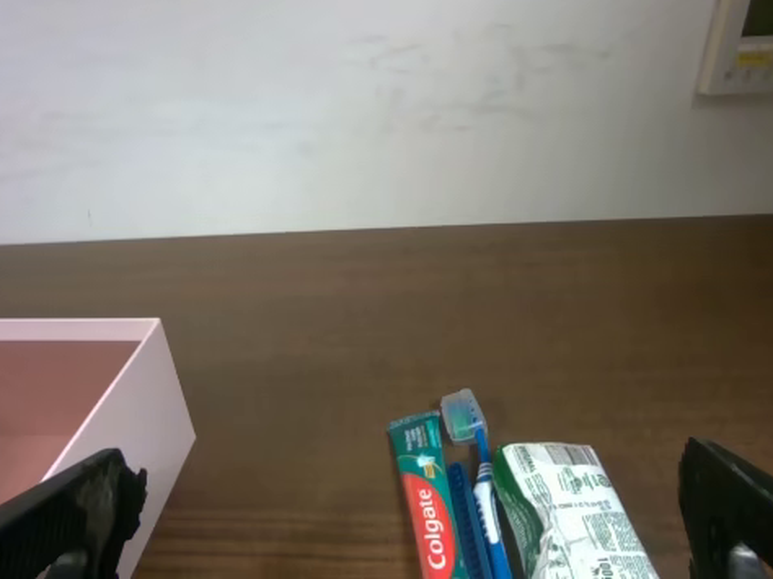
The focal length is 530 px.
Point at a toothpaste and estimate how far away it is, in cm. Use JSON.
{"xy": [413, 431], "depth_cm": 32.5}
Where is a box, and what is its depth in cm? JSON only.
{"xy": [4, 397], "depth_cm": 33.0}
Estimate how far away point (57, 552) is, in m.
0.07
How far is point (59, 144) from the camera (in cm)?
57.7
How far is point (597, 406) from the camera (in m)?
0.35
